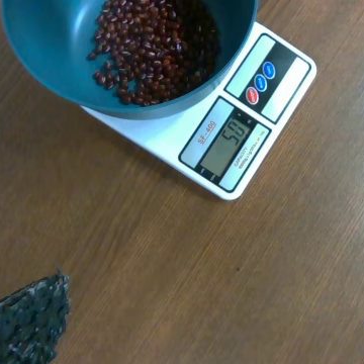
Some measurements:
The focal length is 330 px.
the white scale at (x=240, y=142) distance to camera (centimetres): 28.7
the white scale at (x=240, y=142) lateral side: right
